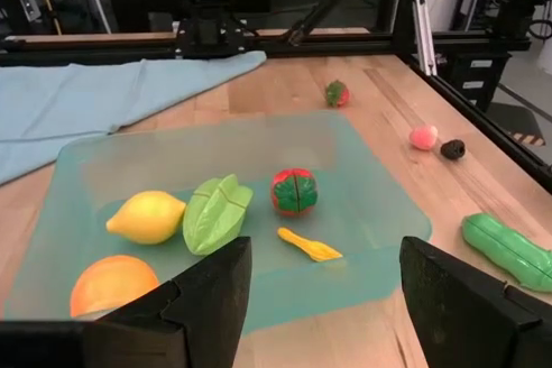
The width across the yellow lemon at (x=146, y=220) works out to 4.5 centimeters.
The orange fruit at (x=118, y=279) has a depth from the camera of 21.8 centimeters.
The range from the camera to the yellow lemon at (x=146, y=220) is 28.6 centimeters.
